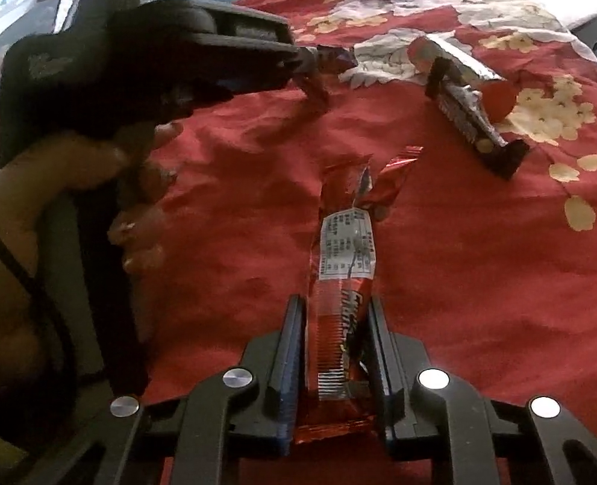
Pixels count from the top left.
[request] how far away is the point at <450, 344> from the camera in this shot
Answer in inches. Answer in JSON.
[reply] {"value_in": 4.5}
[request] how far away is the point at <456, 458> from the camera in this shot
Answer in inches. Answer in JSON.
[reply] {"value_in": 2.1}
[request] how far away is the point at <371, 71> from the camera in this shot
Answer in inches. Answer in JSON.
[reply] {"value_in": 9.7}
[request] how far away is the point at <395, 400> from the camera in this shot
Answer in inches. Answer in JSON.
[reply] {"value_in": 3.0}
